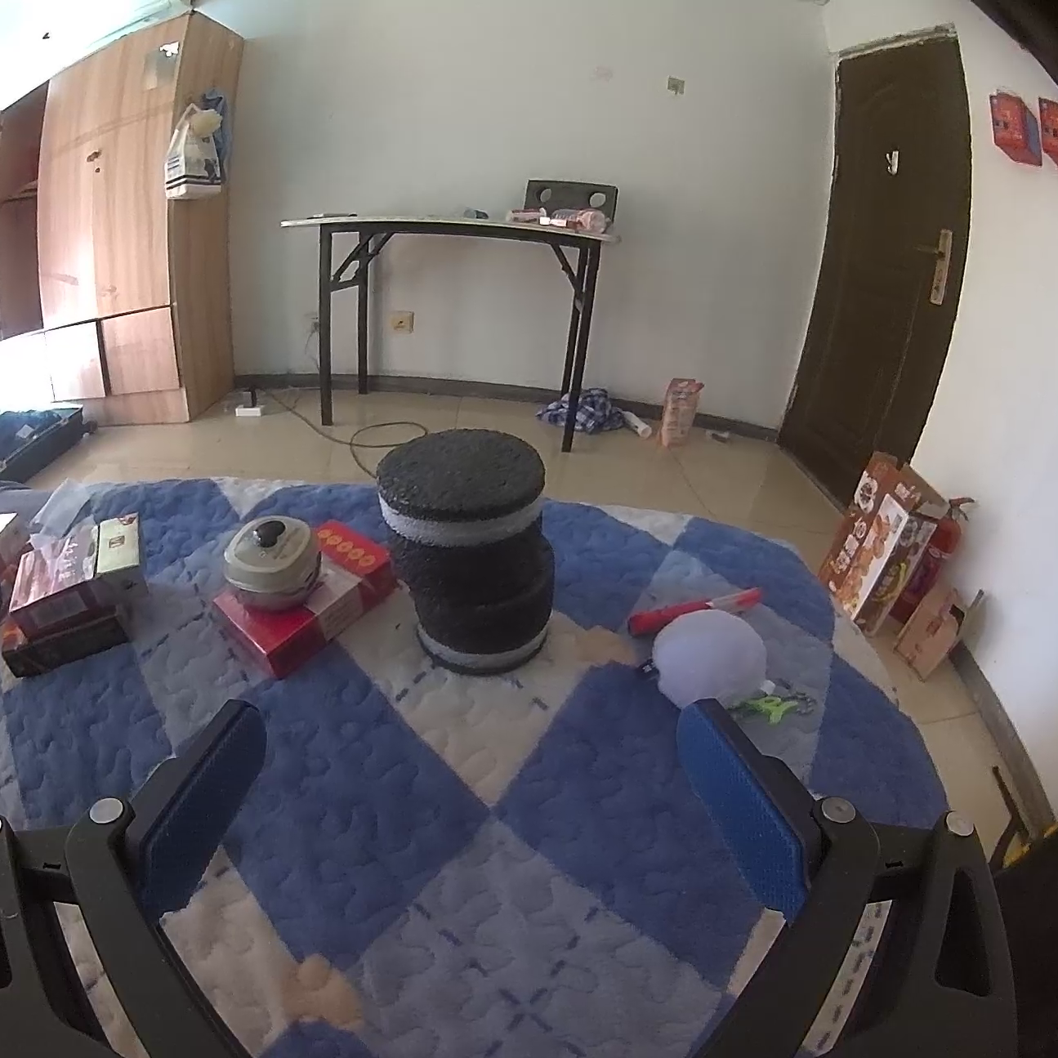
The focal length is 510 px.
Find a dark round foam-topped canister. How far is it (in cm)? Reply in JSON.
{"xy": [462, 496], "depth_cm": 18.5}
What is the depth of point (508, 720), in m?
0.22
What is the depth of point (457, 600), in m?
0.21
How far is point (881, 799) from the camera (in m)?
0.17
